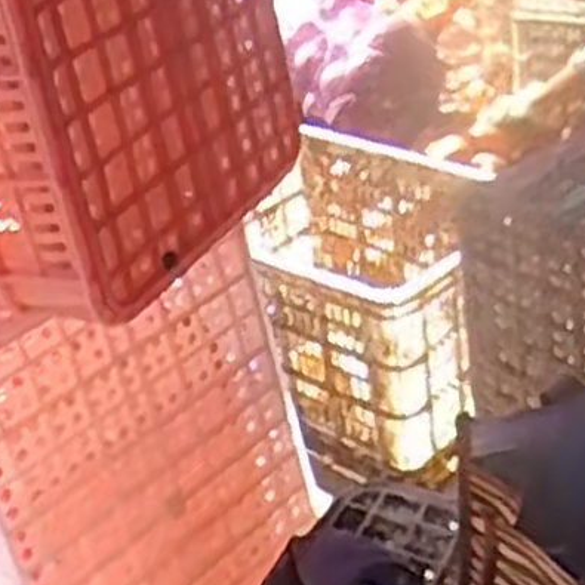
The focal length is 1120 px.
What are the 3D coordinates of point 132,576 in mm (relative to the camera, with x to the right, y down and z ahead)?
(-142, 249, 1026)

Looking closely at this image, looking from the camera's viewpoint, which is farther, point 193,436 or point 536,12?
point 536,12

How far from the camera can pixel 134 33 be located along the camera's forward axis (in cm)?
77.6

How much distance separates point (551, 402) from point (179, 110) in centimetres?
34.0

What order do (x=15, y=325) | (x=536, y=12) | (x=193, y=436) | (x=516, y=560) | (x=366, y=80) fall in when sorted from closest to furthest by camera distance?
(x=516, y=560), (x=15, y=325), (x=193, y=436), (x=536, y=12), (x=366, y=80)

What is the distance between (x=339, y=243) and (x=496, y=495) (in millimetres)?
890

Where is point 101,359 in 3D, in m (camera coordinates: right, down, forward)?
(-0.157, 0.054, 0.931)

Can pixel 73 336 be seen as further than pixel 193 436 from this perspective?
No

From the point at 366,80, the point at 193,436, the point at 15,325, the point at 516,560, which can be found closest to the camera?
the point at 516,560

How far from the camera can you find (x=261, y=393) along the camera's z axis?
1070 millimetres

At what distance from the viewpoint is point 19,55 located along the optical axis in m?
0.704

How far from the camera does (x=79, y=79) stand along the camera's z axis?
73.9 cm

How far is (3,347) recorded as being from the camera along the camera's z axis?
86.9 cm

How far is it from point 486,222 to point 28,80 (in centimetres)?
45.8

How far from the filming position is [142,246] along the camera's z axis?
82.8 centimetres

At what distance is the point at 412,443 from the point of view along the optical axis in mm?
1364

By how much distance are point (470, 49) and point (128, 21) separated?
1.105 metres

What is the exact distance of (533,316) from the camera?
104.4 centimetres

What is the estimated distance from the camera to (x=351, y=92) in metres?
1.721

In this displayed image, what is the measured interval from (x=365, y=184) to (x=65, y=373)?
0.674 metres

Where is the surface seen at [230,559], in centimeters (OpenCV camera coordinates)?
(-6.0, 24.9, 109.9)

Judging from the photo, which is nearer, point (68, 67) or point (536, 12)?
point (68, 67)

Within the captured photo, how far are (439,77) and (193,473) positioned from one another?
83.6cm
